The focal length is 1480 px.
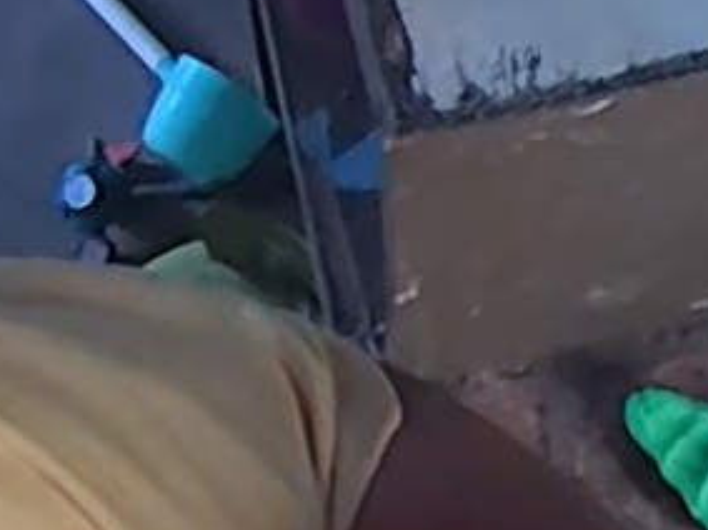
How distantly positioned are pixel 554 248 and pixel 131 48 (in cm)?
109.4

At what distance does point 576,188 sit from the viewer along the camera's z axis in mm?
489

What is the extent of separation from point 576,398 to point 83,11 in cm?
107.2

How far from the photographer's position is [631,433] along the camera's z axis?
626 millimetres

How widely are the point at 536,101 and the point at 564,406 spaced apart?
0.239 m

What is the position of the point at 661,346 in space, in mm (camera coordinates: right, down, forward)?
(137, 36, 650)

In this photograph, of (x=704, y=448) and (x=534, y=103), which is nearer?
(x=534, y=103)

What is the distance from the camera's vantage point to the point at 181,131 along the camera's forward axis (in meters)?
1.505

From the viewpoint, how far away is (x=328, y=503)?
0.331 m

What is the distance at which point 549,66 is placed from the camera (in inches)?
17.40

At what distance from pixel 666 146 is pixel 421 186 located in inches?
3.24

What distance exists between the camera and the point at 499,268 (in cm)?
54.6

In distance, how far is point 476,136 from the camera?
0.440 m

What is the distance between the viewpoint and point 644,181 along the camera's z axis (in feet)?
1.632

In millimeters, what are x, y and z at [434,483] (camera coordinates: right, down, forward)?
(18, 50, 338)

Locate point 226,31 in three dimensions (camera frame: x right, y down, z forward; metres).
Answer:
(-0.142, -0.262, 1.664)

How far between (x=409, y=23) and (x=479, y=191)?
63 mm

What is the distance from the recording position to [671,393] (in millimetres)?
631

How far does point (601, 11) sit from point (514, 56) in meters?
0.032
